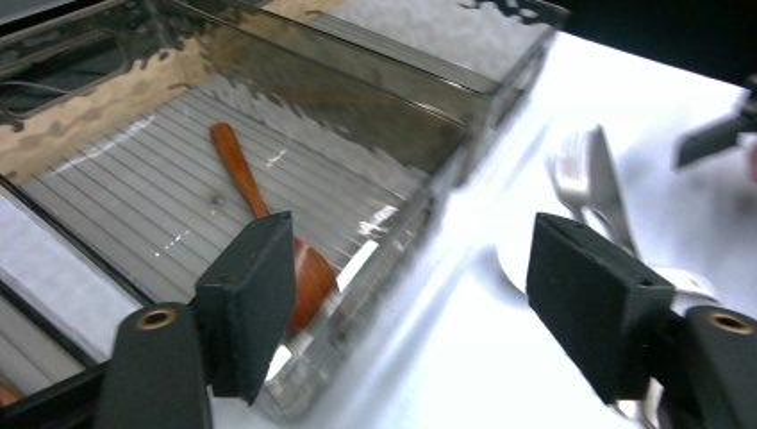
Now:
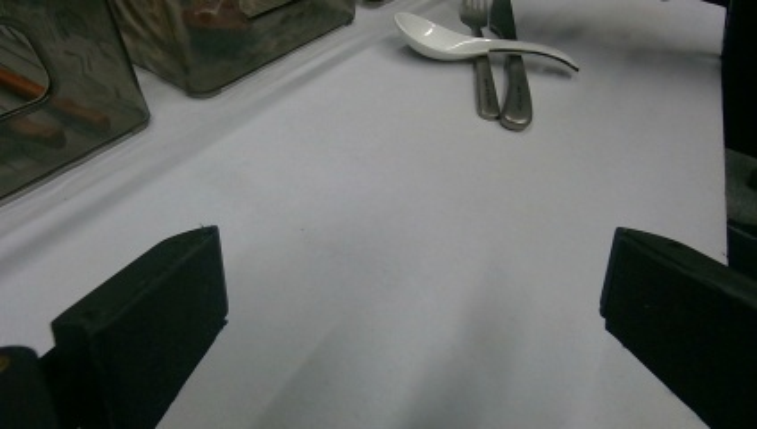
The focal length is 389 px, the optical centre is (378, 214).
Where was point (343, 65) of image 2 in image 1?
[442, 322]
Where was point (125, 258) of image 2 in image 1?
out of view
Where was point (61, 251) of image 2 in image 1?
out of view
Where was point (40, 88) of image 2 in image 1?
out of view
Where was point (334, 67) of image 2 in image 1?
[433, 329]
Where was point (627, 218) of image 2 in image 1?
out of view
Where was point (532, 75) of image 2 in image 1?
hidden
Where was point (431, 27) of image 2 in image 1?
hidden
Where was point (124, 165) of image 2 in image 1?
out of view
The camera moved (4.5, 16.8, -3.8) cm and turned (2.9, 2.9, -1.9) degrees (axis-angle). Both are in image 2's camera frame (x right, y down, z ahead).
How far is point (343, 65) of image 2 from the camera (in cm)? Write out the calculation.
Same point in image 1: (442, 322)
Lens distortion: small
Without the rotation = (442, 322) rotated by (-2.9, -2.9, 1.9) degrees = (419, 344)
Disparity in y = 344 - 65 = 279 px
Pixels from centre = 344 - 214 = 130 px
Depth = (focal length * move down - pixels from centre * move ahead) / disparity = (389 * 16.8 - 130 * (-3.8)) / 279 = (6535.2 - (-494)) / 279 = 7029.2 / 279 = 25.2 cm
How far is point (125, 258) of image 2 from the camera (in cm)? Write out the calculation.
Same point in image 1: out of view, so can't triangulate
Depth by eye ~ 14.2 cm
